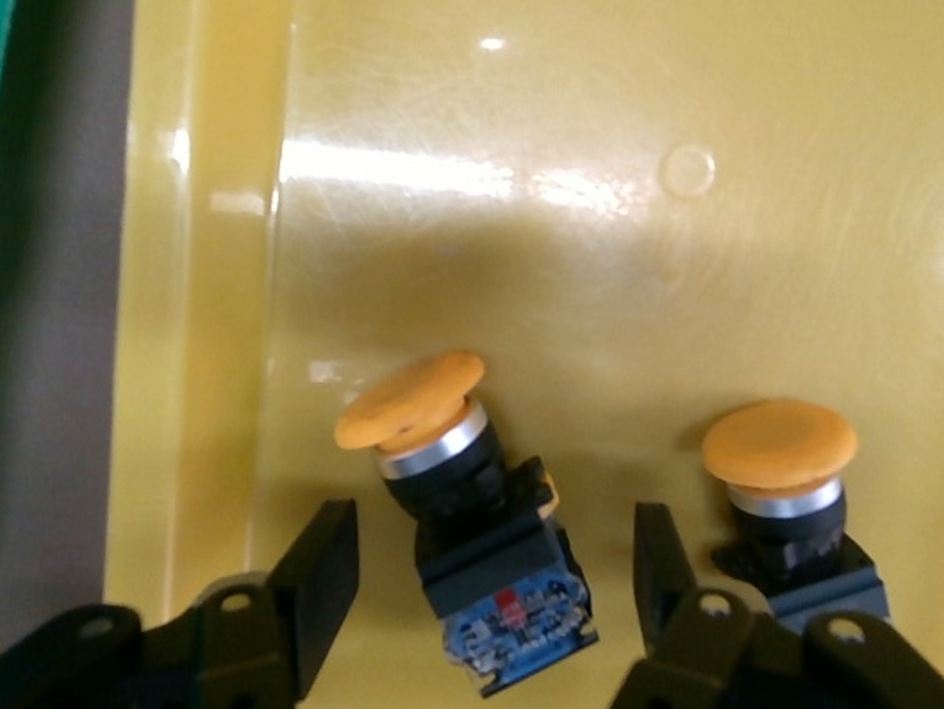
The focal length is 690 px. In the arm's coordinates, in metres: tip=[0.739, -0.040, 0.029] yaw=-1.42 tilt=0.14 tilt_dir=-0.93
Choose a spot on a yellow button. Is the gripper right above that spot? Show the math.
Yellow button: at (461, 524)
Going straight down, the gripper lands at: (498, 531)
Error right in the image ≈ -0.009 m
Error up in the image ≈ 0.001 m
Image right, in the arm's axes = (cos(yaw), sin(yaw)) = (cos(-1.42), sin(-1.42)) = (0.150, -0.989)
Image up, in the arm's axes = (-sin(yaw), cos(yaw)) = (0.989, 0.150)
Move = error right × image right + error up × image up = -0.009 × (0.150, -0.989) + 0.001 × (0.989, 0.150) = (0.000, 0.009) m
Goal = tip + move = (0.739, -0.040) + (0.000, 0.009) = (0.739, -0.031) m
Length of the move = √(0.000² + 0.009²) = 0.009 m
Lined up (within 0.02 m)? 0.009 < 0.02, so yes
